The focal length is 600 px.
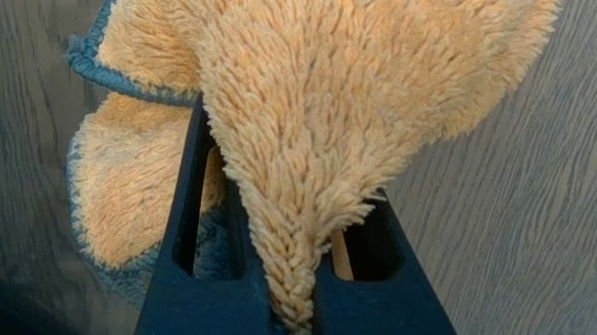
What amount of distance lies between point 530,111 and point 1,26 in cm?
38.7

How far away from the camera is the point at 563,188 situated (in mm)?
493

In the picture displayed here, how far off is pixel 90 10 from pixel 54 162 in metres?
0.130

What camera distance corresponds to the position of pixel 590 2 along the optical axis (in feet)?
1.377

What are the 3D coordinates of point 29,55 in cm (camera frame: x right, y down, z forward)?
(-19.6, -8.1, 40.6)

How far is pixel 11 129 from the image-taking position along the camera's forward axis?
434 millimetres

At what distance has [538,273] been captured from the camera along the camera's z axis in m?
0.534

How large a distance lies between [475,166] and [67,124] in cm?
31.2

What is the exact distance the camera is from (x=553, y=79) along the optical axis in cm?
44.6

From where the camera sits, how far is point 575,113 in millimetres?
461

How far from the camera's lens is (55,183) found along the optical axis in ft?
1.508

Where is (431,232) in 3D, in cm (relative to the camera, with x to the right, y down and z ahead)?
(10.3, 5.1, 50.6)

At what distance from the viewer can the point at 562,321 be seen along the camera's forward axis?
0.563 metres

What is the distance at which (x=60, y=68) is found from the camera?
413 mm

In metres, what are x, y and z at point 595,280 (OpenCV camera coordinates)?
(0.243, 0.092, 0.542)

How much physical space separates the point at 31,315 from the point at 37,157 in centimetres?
16.7
